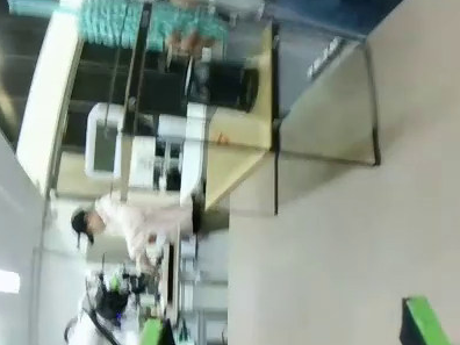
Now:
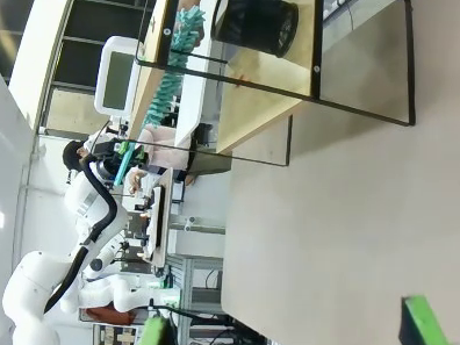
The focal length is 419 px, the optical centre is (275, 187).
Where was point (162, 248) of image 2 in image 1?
[174, 302]
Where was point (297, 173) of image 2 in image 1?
[286, 221]
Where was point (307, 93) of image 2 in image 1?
[268, 146]
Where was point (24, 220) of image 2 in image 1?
[40, 282]
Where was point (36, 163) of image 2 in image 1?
[49, 226]
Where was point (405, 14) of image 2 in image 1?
[365, 58]
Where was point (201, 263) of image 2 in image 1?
[214, 315]
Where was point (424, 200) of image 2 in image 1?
[392, 236]
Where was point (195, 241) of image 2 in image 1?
[209, 295]
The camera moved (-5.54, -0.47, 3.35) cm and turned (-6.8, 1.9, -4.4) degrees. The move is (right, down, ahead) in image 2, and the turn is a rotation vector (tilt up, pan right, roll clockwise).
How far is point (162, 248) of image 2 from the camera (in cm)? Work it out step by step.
Match in image 1: (174, 302)
Lens distortion: too large to triangulate
Estimated depth: about 247.5 cm
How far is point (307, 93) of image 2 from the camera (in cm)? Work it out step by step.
Match in image 1: (268, 146)
Lens distortion: small
Corrected for the turn = (268, 146) rotated by (6.8, -1.9, 4.4) degrees = (259, 94)
Parallax in x = 259 - 307 = -48 px
Pixels from centre = 259 - 275 = -16 px
Depth = (focal length * move right - pixels from centre * move ahead) / parallax = (419 * (-5.54) - (-16) * 3.35) / (-48) = (-2321.26 - (-53.6)) / (-48) = -2267.66 / (-48) = 47.2 cm
